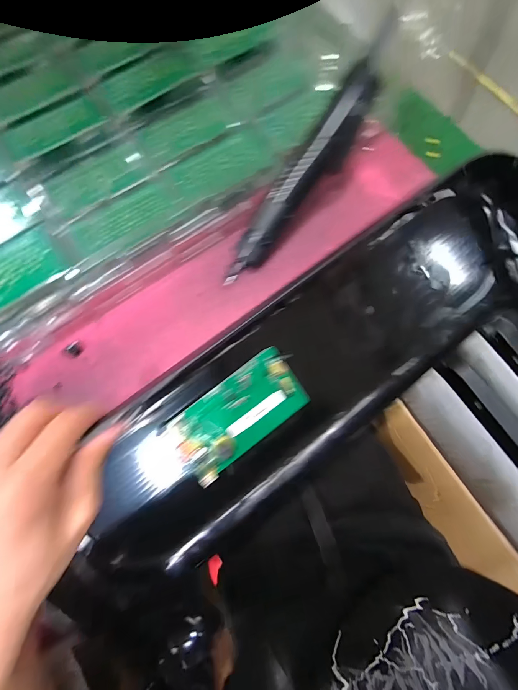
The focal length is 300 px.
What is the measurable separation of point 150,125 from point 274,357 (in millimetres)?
303

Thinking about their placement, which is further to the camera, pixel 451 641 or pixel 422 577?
pixel 422 577

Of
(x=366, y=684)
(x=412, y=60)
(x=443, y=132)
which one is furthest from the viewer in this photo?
(x=412, y=60)

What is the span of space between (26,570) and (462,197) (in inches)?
16.06

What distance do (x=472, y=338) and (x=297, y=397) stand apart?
1.711 ft

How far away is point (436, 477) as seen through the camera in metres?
0.496

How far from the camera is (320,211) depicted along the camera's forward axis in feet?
1.117

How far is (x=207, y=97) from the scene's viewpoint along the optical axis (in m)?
0.349

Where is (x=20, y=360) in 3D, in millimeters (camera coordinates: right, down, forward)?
(-228, 15, 289)

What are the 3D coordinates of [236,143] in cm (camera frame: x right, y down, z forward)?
(-2.5, -22.5, 33.8)

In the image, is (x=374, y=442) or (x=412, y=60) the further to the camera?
(x=412, y=60)

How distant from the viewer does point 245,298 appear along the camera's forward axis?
1.060ft

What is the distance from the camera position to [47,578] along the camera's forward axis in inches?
6.41

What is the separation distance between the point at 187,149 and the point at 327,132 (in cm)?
16.1

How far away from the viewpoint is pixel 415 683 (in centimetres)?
21.2

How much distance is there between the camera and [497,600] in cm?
27.3

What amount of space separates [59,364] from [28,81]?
0.327m

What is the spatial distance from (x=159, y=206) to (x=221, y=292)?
10.8 cm

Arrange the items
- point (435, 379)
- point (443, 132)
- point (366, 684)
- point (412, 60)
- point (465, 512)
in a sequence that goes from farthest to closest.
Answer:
point (412, 60)
point (435, 379)
point (465, 512)
point (443, 132)
point (366, 684)

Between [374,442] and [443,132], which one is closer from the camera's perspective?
[443,132]

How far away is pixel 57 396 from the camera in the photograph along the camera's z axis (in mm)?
289

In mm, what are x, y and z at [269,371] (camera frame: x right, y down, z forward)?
(8, 22, 244)

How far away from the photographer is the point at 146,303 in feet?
1.029
